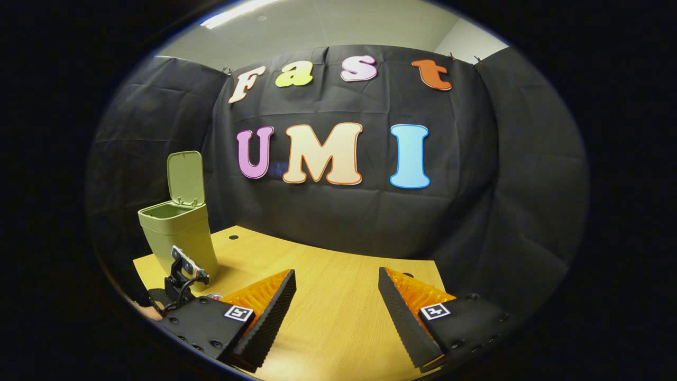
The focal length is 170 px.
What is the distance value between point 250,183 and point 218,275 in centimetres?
56.0

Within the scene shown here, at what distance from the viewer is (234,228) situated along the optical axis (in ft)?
3.07

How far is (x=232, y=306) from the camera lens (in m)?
0.07

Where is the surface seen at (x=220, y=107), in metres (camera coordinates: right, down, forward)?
(-0.750, -0.740, 0.771)

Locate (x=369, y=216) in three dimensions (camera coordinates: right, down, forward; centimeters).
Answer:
(14.2, 4.1, 69.7)

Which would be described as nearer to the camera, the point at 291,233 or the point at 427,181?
the point at 427,181

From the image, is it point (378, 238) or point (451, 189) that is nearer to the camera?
point (451, 189)

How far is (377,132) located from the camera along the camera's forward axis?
61.2cm

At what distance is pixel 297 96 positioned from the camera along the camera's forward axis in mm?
661

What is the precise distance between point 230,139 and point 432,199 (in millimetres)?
1073

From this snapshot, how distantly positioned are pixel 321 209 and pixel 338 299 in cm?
43.6

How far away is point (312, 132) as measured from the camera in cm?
68.1

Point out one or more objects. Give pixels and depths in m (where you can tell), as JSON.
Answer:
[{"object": "light wood-grain desktop", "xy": [338, 296], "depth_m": 0.454}, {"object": "strip light", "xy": [238, 11]}, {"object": "pale ceiling", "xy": [328, 26]}]

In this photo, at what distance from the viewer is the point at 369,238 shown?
0.72m

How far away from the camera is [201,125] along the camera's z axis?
2.491ft

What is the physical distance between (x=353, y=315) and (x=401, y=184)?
0.54 m

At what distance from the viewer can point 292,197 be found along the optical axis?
30.83 inches

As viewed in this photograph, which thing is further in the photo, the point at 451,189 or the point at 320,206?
the point at 320,206
